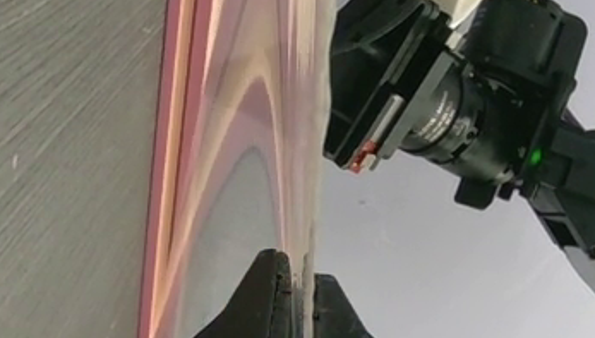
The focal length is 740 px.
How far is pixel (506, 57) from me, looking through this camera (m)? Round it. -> 0.44 metres.
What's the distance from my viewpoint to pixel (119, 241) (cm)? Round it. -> 34 centimetres.
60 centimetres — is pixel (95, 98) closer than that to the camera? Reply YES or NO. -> YES.
